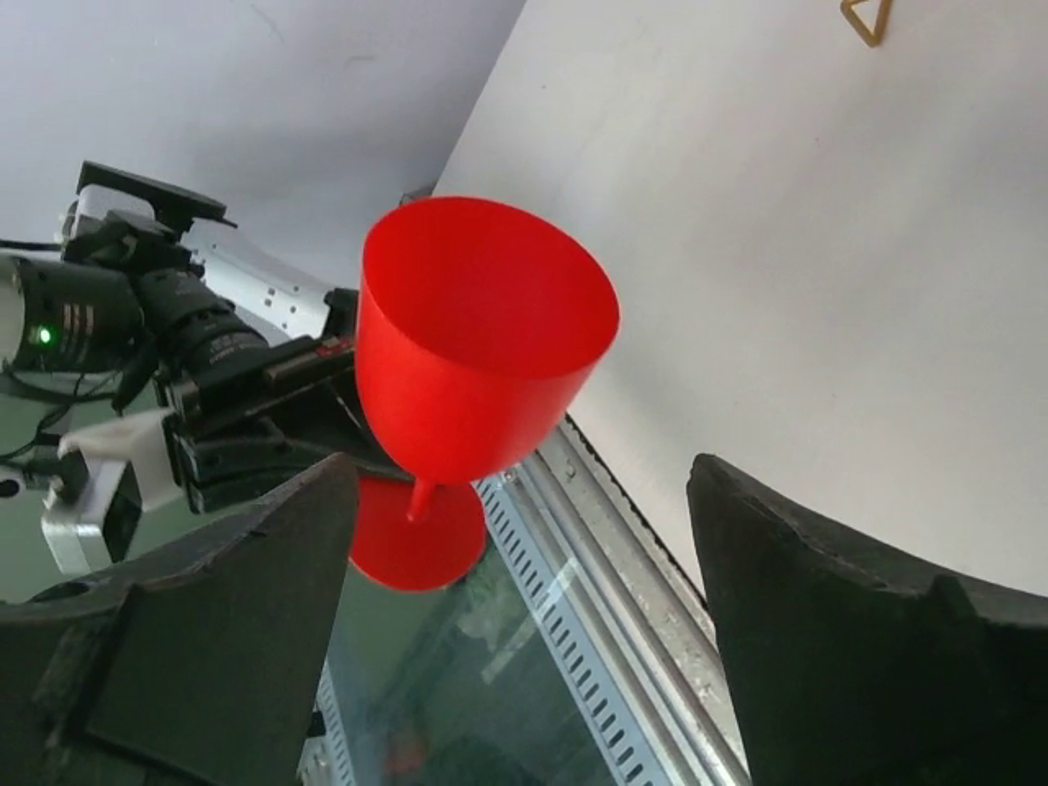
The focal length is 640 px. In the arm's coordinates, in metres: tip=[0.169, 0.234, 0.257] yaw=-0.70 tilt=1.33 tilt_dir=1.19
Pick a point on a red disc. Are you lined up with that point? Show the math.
Red disc: pixel (423, 555)
Going straight down, the gripper lands at: (936, 517)
Error right in the picture ≈ -0.165 m
Error up in the picture ≈ -0.016 m
Picture right, in the arm's axes = (cos(yaw), sin(yaw)) = (cos(-0.70), sin(-0.70)) = (0.765, -0.644)
Picture up, in the arm's axes = (-sin(yaw), cos(yaw)) = (0.644, 0.765)
Move = error right · picture right + error up · picture up = -0.165 · (0.765, -0.644) + (-0.016) · (0.644, 0.765) = (-0.137, 0.094) m
New position = tip + move = (0.169, 0.234) + (-0.137, 0.094) = (0.032, 0.328) m
Length of the move = √((-0.137)² + 0.094²) = 0.166 m
Lined up (within 0.02 m)? 0.166 ≥ 0.02, so no
